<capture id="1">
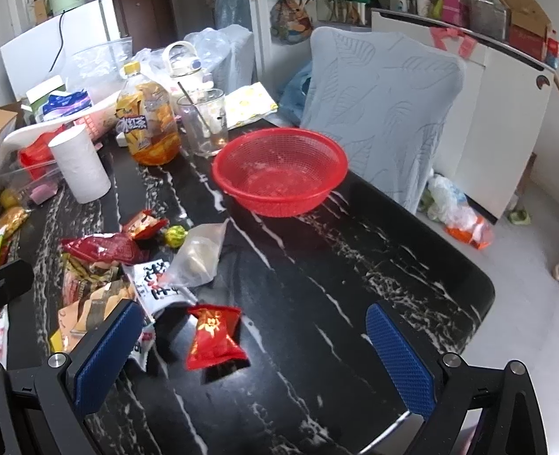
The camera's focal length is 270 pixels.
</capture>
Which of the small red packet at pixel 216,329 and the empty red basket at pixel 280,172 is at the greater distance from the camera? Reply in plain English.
Looks like the empty red basket.
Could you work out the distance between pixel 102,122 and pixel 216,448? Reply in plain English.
70.2 centimetres or so.
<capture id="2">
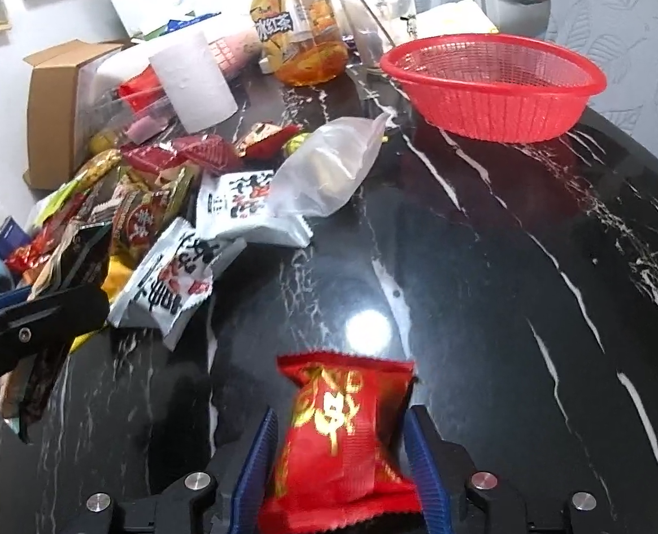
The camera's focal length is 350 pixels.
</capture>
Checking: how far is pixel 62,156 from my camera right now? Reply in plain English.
The depth is 44.2 centimetres.
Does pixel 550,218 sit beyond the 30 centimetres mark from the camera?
nope
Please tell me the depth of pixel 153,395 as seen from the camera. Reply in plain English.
Depth: 15.9 centimetres.
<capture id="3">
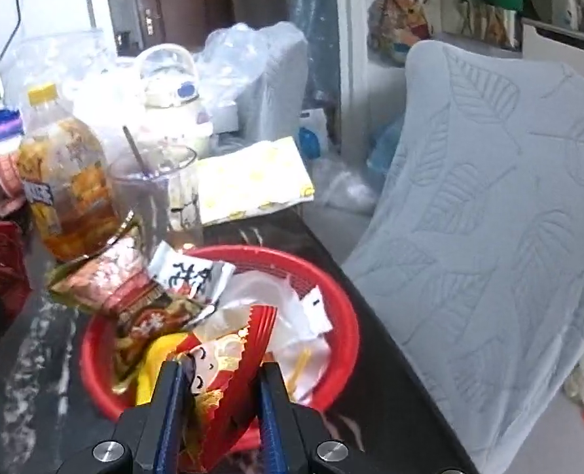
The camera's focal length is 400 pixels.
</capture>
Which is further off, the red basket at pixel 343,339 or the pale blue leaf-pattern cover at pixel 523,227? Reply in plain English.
The pale blue leaf-pattern cover is more distant.
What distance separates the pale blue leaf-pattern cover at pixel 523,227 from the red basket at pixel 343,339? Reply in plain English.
They're about 32.4 centimetres apart.
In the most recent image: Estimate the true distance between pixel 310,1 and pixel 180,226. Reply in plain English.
Close to 198.2 centimetres.
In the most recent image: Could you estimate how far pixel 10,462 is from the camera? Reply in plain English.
Roughly 19.8 centimetres.
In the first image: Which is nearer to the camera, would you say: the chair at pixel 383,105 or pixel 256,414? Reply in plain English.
Pixel 256,414 is nearer.
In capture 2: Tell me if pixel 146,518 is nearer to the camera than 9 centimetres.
yep
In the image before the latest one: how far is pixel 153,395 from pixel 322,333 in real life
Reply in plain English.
~9.8 centimetres
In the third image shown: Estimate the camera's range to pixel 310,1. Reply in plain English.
Looks like 188.7 centimetres.
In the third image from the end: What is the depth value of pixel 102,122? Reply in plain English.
It's 53.9 centimetres away.
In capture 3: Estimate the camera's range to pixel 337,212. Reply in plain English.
Looks like 187.2 centimetres.
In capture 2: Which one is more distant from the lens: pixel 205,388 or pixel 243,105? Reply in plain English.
Pixel 243,105 is the farther one.
